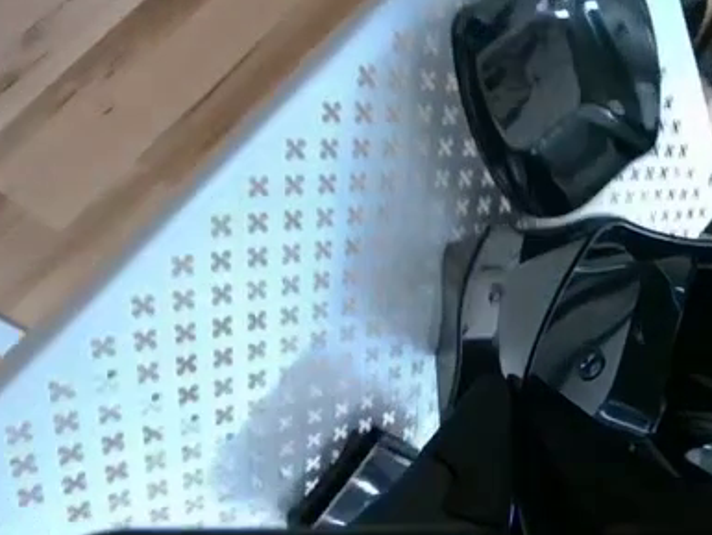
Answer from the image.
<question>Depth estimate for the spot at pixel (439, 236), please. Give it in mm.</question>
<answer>Approximately 229mm</answer>
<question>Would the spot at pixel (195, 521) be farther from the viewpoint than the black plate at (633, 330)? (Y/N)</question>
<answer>Y</answer>
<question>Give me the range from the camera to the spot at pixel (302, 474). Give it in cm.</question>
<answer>Approximately 24.2cm</answer>
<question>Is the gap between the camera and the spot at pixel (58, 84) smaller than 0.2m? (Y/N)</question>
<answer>N</answer>
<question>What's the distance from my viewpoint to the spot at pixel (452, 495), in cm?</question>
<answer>Approximately 6.1cm</answer>
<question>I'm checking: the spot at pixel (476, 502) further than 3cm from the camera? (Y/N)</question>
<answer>Y</answer>
